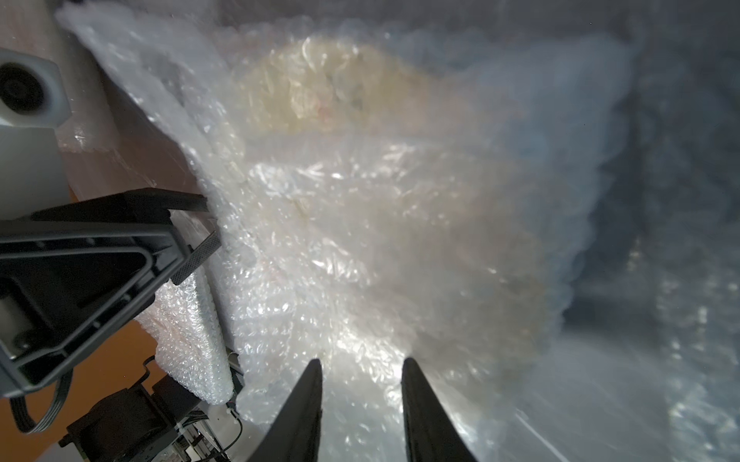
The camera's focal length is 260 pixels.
From where the picture was taken, point x=432, y=379 is about 13.1cm away.
From where the picture was taken, point x=296, y=412 is about 7.0cm away.
From where the picture was taken, point x=523, y=31 is about 6.8cm away.
From where the picture was taken, point x=661, y=140 is about 6.3cm away.
From where the picture was taken, point x=638, y=160 is about 6.6cm away.
